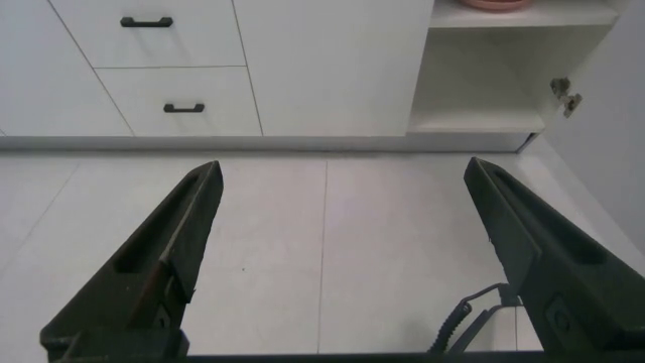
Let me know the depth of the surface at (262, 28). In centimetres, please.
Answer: Approximately 66.7 cm.
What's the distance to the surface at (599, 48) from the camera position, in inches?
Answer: Looks like 27.6 in.
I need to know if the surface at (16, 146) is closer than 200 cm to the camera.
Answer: yes
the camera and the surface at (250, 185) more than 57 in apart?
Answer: no
